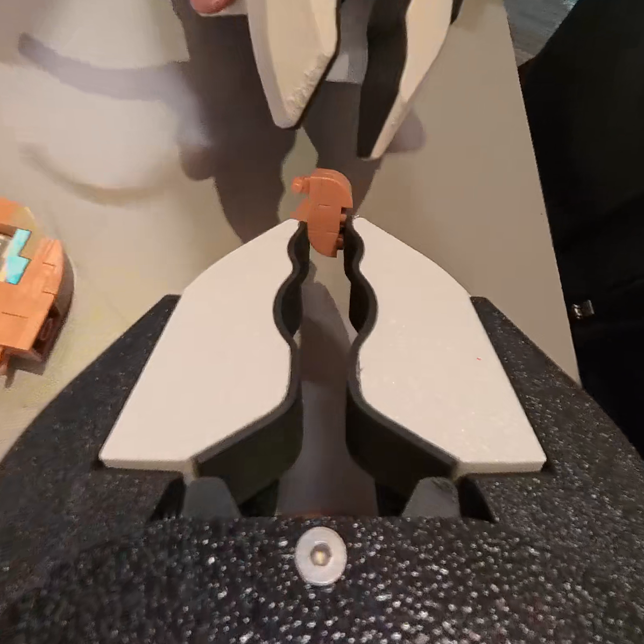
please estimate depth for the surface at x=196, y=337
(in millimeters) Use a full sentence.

The surface at x=196, y=337 has a depth from the camera of 85 millimeters.

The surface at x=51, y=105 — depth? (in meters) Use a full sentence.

From where the picture was taken, the surface at x=51, y=105 is about 0.150 meters away.

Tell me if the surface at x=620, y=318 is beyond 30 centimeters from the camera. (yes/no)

No

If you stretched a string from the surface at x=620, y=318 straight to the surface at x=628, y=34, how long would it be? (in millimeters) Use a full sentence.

Taking depth into account, the surface at x=620, y=318 and the surface at x=628, y=34 are 150 millimeters apart.

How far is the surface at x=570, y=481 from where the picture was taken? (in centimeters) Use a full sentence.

The estimated depth of the surface at x=570, y=481 from the camera is 6.4 centimeters.

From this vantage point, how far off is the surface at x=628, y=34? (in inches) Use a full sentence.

Seen from the camera, the surface at x=628, y=34 lies at a depth of 8.1 inches.

